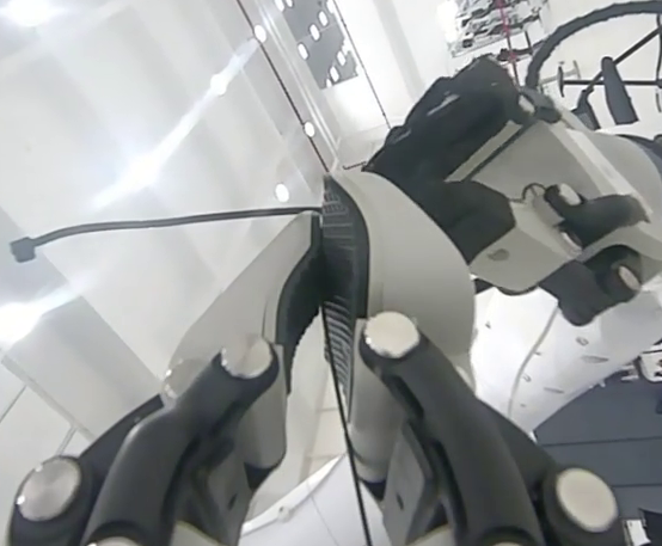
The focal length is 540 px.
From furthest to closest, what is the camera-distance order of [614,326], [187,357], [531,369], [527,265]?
1. [531,369]
2. [614,326]
3. [527,265]
4. [187,357]

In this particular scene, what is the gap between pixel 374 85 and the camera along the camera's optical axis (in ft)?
22.366

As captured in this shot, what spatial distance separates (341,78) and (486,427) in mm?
7515

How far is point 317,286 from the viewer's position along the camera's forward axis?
11.6 centimetres

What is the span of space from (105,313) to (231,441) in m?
5.273

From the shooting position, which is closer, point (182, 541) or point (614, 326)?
point (182, 541)

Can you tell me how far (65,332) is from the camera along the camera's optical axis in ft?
15.856

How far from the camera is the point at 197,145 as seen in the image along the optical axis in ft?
19.736

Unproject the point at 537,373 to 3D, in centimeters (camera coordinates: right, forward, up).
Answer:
(13.5, 36.6, -6.3)

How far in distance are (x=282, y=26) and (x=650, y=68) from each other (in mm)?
5288

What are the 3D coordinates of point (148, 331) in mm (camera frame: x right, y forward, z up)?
(-1779, 5225, -529)

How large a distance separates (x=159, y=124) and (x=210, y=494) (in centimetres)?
602.5

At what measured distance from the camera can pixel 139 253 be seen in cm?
520.7

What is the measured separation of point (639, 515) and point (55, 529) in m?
5.820

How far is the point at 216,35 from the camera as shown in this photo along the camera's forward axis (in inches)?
251.01

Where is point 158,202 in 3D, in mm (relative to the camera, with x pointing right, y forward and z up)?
(-1841, 5553, 781)

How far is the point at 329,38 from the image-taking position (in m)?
6.823

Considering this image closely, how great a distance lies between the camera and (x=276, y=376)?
0.284 feet

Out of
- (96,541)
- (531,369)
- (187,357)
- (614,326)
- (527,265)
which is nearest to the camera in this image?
(96,541)

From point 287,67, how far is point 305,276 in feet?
25.122

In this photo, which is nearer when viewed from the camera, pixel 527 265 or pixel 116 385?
pixel 527 265

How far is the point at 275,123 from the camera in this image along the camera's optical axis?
710.7cm

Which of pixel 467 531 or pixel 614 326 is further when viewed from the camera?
pixel 614 326
